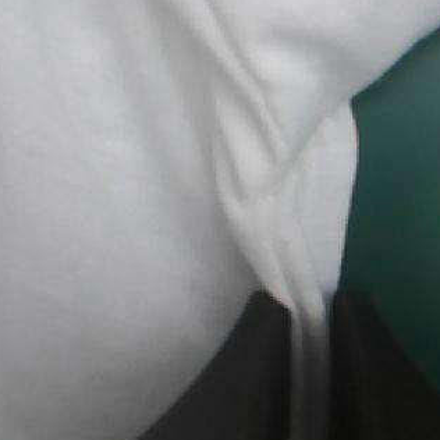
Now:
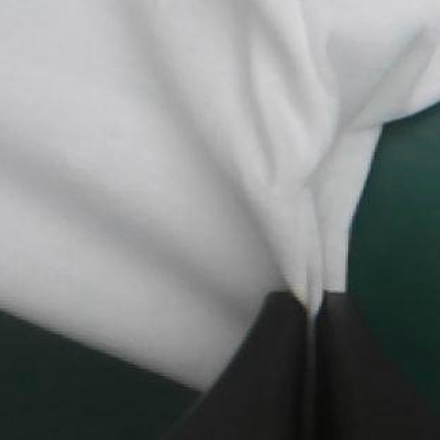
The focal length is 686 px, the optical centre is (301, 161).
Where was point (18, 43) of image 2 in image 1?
out of view
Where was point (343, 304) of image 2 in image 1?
on the gripper
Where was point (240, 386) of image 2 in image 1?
on the gripper
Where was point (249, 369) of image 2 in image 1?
on the gripper
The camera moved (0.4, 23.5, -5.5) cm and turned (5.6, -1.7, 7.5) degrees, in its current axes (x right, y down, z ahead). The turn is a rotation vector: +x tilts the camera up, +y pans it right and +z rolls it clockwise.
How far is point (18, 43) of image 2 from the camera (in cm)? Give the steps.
In image 1: out of view, so can't triangulate
Depth by eye ≈ 15.6 cm
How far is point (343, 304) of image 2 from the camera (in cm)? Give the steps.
In image 1: it moves with the camera, so can't triangulate
Depth by eye ≈ 11.2 cm
